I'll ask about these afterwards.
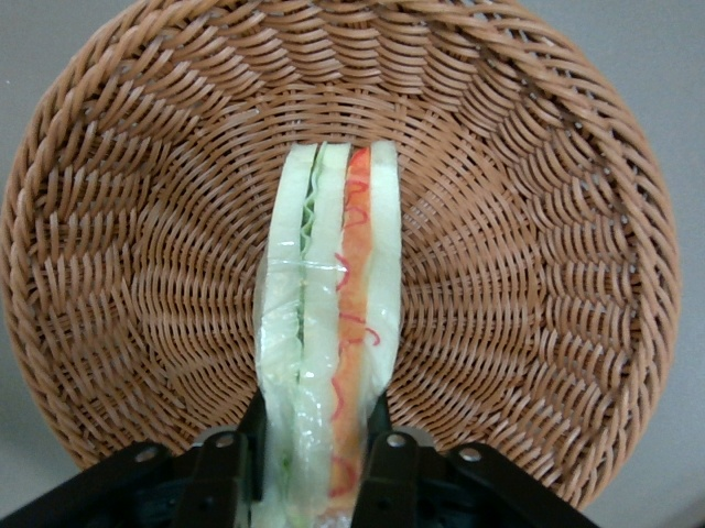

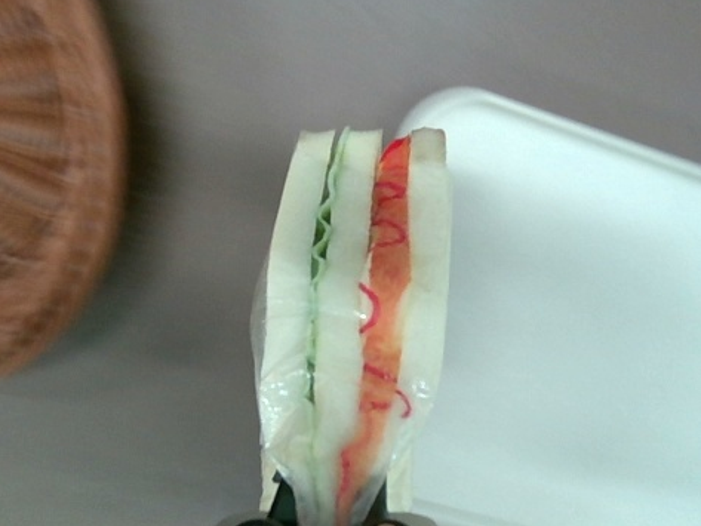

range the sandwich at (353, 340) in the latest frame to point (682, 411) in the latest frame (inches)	11
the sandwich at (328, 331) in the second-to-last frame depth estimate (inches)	5
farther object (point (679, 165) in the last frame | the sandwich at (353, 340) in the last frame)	point (679, 165) in the last frame
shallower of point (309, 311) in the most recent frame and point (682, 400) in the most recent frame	point (309, 311) in the most recent frame
